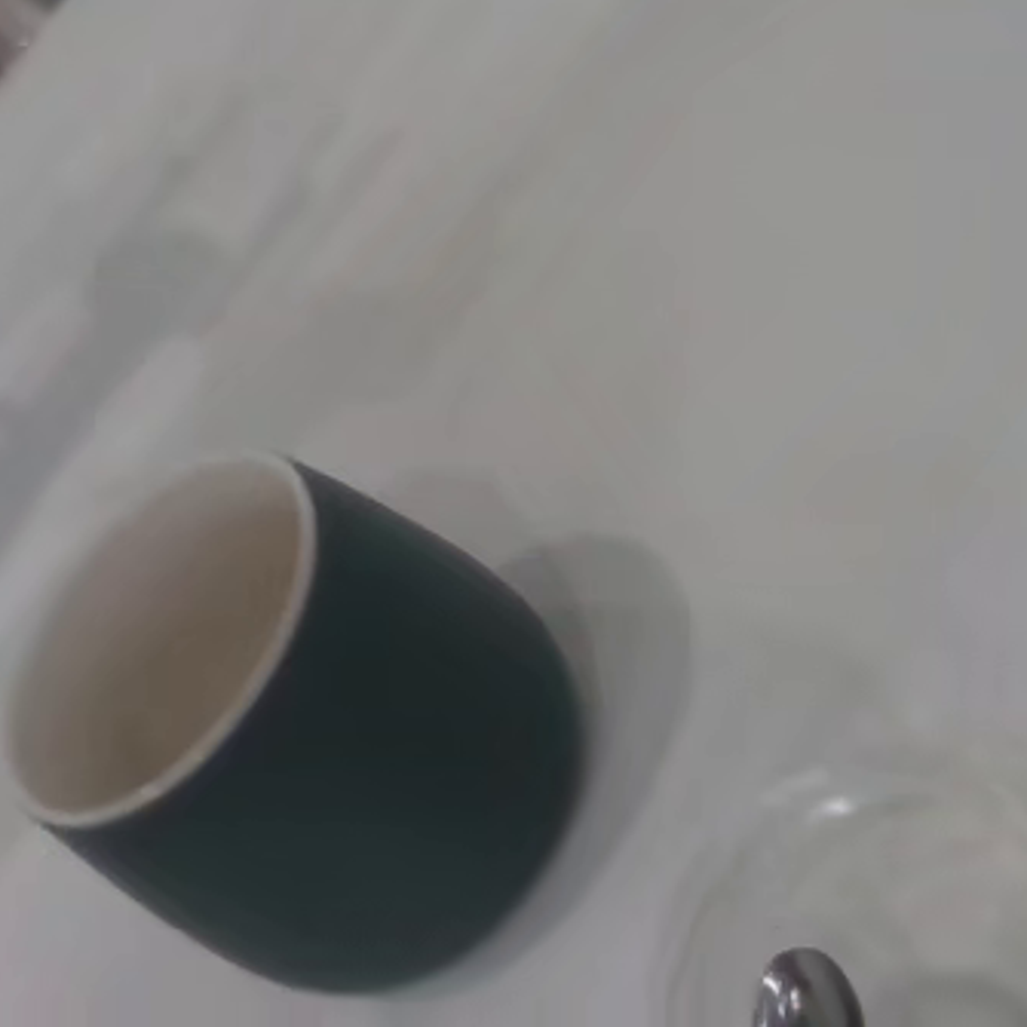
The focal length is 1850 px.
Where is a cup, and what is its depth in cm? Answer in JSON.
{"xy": [289, 721], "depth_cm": 31.5}
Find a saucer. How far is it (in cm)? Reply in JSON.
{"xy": [979, 847], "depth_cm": 30.6}
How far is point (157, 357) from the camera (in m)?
0.57
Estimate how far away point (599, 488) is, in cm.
41.1
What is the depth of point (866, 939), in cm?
31.0
